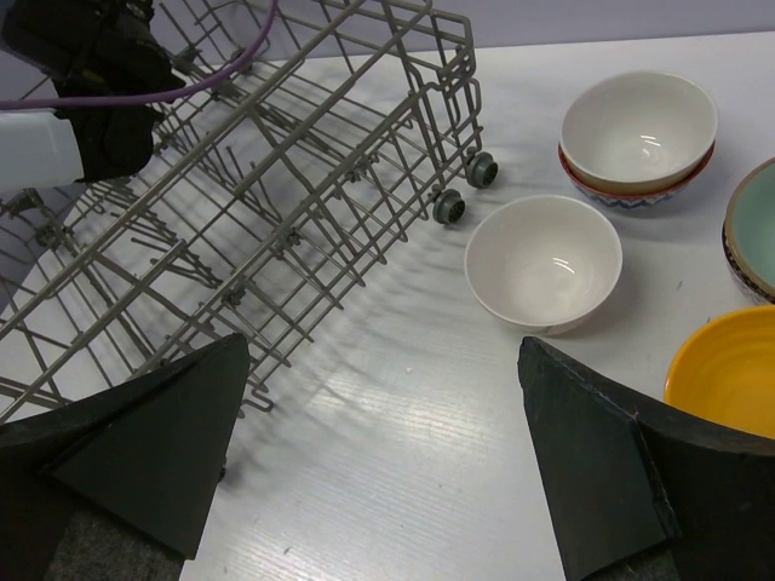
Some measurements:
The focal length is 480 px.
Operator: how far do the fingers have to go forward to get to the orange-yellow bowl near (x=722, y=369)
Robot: That'd be 67 millimetres.
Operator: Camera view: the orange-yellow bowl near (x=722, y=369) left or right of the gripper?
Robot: The answer is right.
